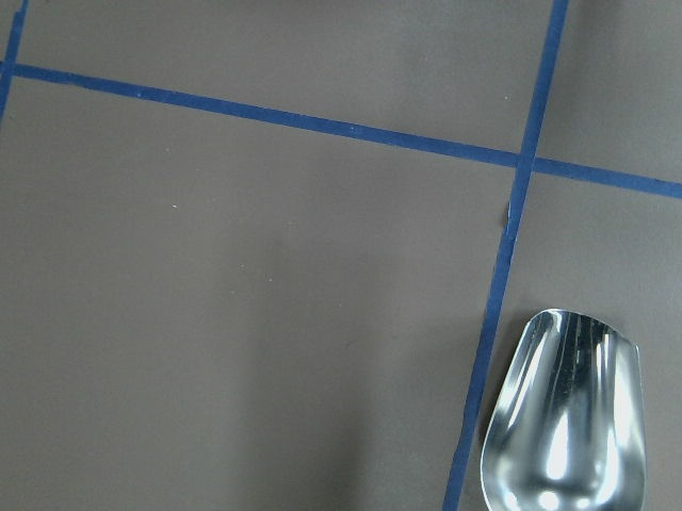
what's the real distance the point at column 540, row 372 to the point at column 500, row 64
Answer in a sentence.
The 3D distance between the point at column 540, row 372 and the point at column 500, row 64 comes to 211 mm.
what's the real distance the point at column 178, row 135 to the point at column 640, row 483
Answer in a sentence.
The 3D distance between the point at column 178, row 135 and the point at column 640, row 483 comes to 397 mm.
what's the real distance the point at column 568, row 364 to the point at column 233, row 339
Answer in a sentence.
The 3D distance between the point at column 568, row 364 and the point at column 233, row 339 comes to 231 mm.
Give the depth of the point at column 540, row 372 relative to the camera. Answer in a sentence.
The point at column 540, row 372 is at a depth of 325 mm.
Looking at this photo, what's the depth of the point at column 500, row 64? Answer in a sentence.
The distance from the camera to the point at column 500, row 64 is 341 mm.
Distance of the point at column 407, row 213 from the lens? Answer in a sentence.
The distance from the camera to the point at column 407, row 213 is 347 mm.
